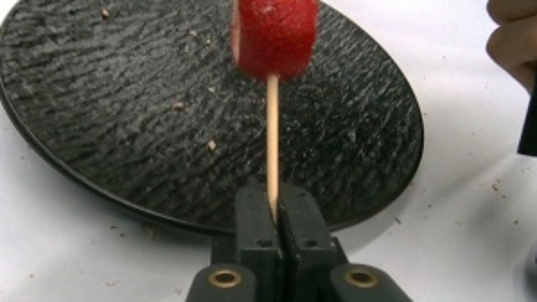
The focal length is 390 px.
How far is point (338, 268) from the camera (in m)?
0.073
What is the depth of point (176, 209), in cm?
13.6
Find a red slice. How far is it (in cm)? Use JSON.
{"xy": [275, 6], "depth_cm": 8.5}
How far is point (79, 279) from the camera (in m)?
0.135
